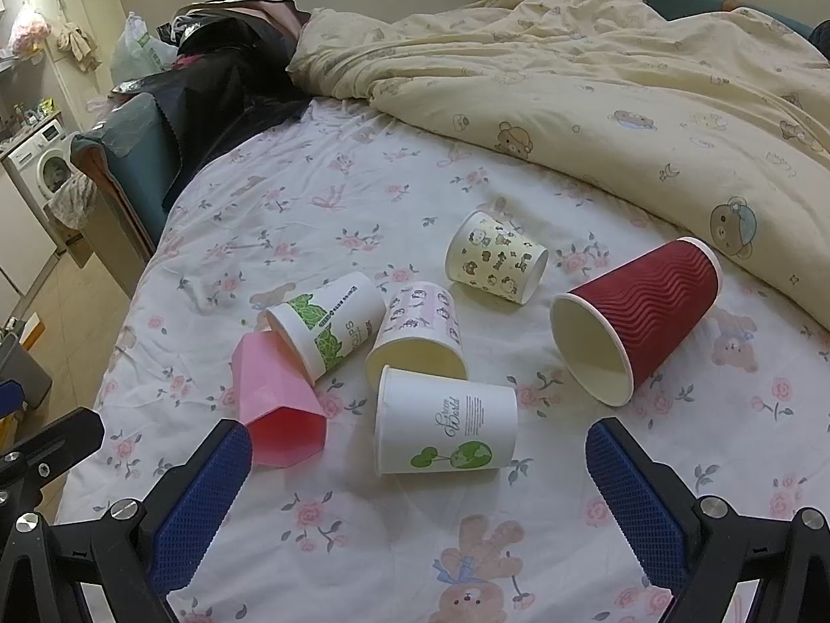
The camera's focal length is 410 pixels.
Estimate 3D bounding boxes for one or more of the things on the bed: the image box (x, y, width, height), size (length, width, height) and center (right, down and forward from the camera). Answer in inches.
red paper cup: [550, 237, 172, 170], [4.9, 3.0, 3.1], [6.6, 0.2, 10.3] in
white paper cup: [375, 366, 143, 108], [3.1, 2.0, 2.6], [0.8, 3.0, 9.3] in
white paper cup: [445, 211, 104, 94], [3.0, 1.8, 2.2], [2.7, -1.4, 13.2] in

